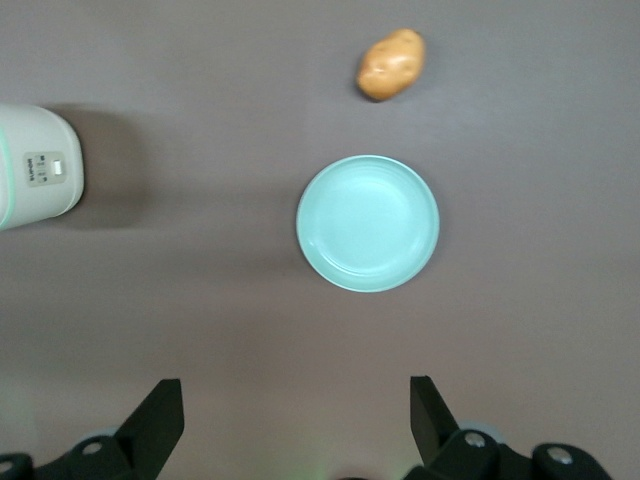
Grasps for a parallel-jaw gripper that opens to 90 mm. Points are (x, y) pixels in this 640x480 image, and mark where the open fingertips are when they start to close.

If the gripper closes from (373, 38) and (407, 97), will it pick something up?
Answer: Yes

